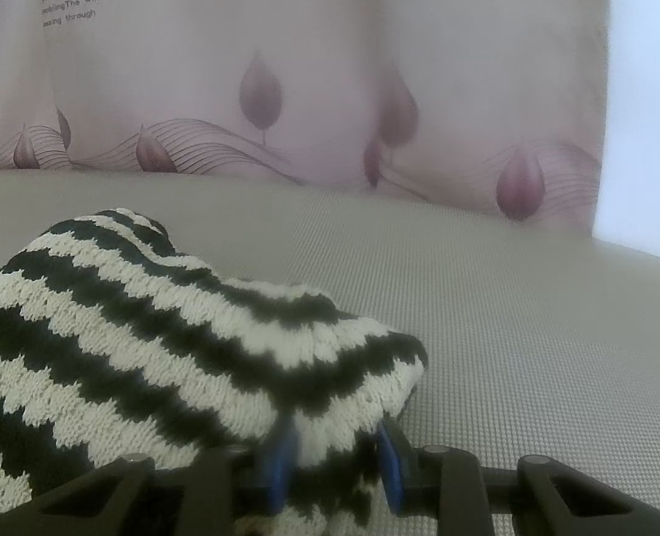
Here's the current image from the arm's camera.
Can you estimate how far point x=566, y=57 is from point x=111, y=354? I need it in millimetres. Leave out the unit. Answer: 451
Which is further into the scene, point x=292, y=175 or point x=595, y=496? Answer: point x=292, y=175
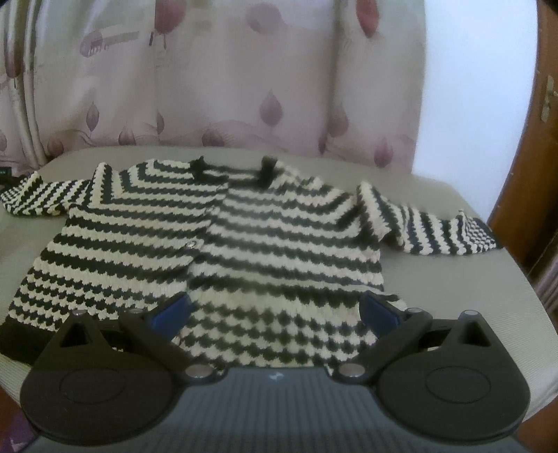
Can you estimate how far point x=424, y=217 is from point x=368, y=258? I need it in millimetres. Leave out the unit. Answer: 213
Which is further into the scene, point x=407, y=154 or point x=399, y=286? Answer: point x=407, y=154
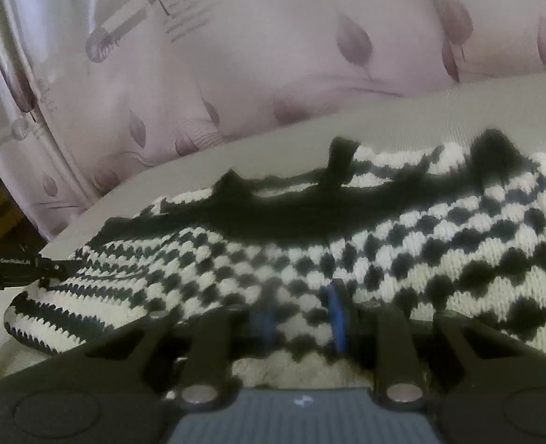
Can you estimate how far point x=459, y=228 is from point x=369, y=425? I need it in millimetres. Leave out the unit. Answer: 105
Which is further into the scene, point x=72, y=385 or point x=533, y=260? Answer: point x=533, y=260
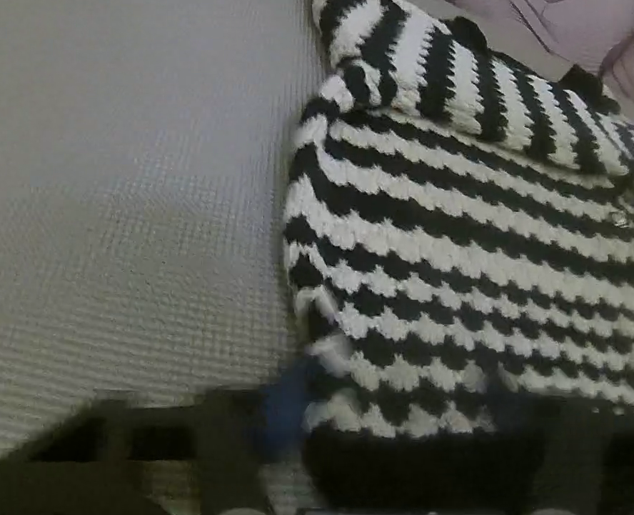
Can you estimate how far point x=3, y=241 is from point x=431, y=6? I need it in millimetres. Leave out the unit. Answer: 534
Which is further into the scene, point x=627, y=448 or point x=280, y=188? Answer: point x=280, y=188
